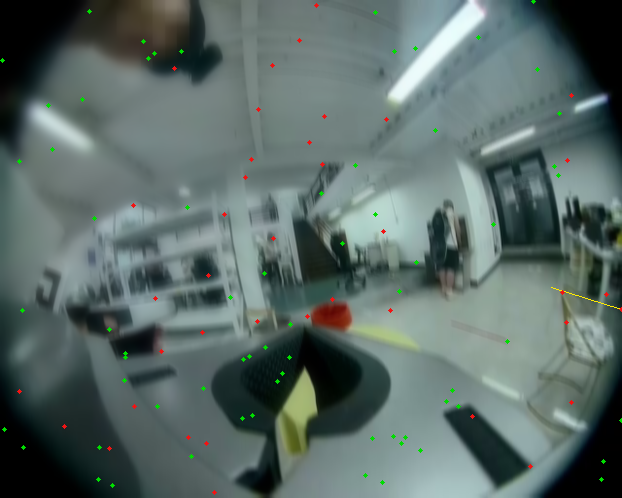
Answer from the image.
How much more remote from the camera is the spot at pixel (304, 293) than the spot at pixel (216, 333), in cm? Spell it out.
one hundred twelve centimetres
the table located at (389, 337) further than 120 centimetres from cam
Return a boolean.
false
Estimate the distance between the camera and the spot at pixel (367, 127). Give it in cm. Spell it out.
one hundred sixty-nine centimetres
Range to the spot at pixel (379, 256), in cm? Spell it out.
three hundred eighty-one centimetres
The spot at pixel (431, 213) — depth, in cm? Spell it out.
two hundred forty-five centimetres
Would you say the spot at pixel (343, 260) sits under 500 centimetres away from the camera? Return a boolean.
true
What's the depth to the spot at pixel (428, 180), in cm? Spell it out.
two hundred thirty-one centimetres
